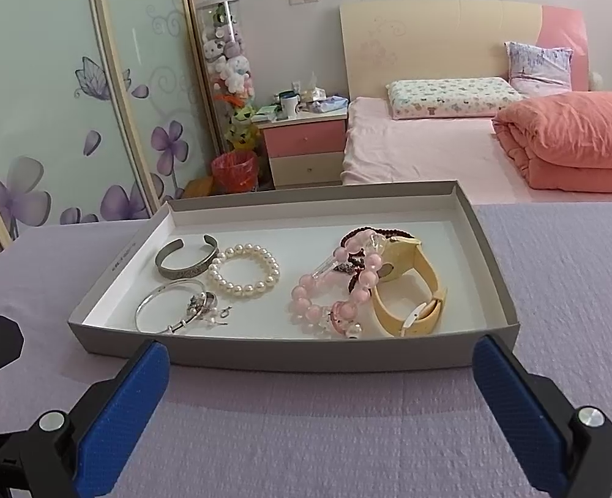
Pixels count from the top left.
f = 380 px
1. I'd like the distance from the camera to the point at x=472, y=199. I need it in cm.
97.9 cm
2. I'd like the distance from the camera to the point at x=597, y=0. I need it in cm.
139.1 cm
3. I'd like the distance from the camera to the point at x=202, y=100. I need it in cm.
213.1 cm
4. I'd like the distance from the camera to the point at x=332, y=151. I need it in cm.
192.6 cm
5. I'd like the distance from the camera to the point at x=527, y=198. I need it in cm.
94.3 cm
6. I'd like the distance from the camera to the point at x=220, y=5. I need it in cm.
173.7 cm
